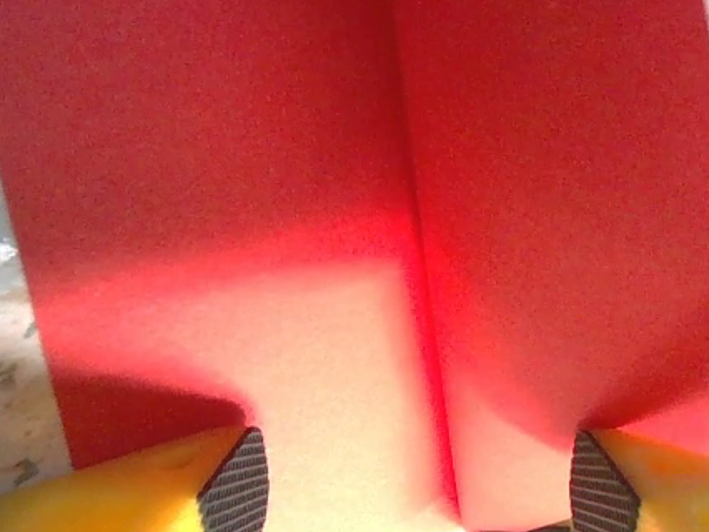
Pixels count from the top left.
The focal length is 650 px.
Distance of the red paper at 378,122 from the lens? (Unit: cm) Maybe 7.8cm.
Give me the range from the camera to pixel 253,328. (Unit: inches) Somewhere near 3.3in.
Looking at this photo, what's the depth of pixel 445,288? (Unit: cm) That's 10.1cm.
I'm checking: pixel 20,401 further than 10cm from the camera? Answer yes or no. No.
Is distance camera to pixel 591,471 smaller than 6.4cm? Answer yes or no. No.
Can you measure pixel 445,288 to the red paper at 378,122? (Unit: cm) About 3.3cm apart.
